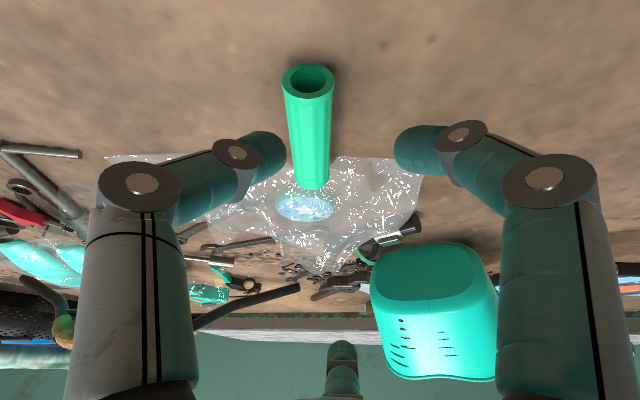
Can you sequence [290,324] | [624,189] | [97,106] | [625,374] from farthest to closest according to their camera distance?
1. [290,324]
2. [624,189]
3. [97,106]
4. [625,374]

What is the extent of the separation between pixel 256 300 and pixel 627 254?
0.687 m

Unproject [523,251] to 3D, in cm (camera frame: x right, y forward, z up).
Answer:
(4.0, 6.0, -1.0)

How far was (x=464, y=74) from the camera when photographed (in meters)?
0.210

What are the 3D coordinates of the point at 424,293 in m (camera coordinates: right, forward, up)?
(0.143, 0.421, -0.128)

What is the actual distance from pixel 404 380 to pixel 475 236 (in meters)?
1.602

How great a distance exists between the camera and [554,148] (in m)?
0.276

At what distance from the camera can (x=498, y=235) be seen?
45.3 centimetres

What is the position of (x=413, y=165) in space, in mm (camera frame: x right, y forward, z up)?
(35, 114, 13)

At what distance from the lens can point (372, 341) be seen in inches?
62.84

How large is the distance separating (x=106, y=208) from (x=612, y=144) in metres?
0.367

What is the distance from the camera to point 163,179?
7.8 centimetres

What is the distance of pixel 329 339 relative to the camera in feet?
5.133

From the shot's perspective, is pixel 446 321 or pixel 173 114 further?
pixel 446 321

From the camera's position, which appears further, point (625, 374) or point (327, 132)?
point (327, 132)

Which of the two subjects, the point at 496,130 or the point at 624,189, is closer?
the point at 496,130

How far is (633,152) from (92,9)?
43.3 cm

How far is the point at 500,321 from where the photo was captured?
5.7cm

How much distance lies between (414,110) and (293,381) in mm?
1841

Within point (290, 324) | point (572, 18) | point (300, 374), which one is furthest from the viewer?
point (300, 374)

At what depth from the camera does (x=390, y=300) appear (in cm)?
43.5

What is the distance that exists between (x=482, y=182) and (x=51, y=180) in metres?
0.443

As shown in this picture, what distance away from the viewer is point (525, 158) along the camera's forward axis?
3.03 inches
